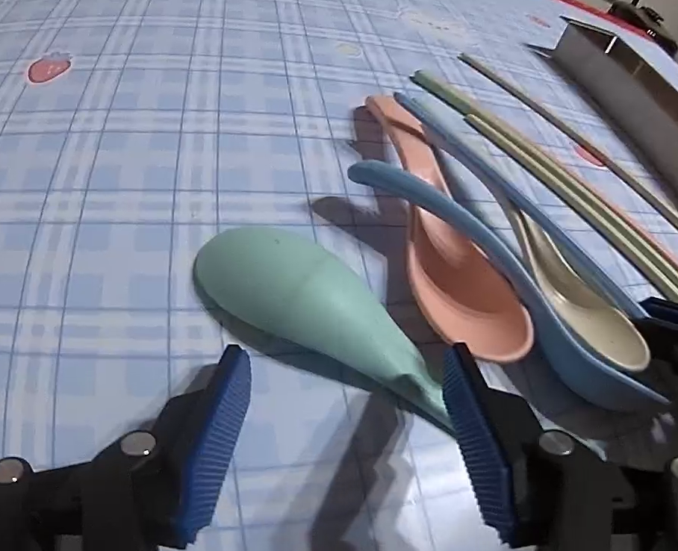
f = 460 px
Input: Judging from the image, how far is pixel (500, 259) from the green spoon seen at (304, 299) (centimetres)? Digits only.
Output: 6.7
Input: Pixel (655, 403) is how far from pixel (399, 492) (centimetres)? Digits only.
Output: 9.8
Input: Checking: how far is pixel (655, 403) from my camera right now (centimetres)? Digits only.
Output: 13.2
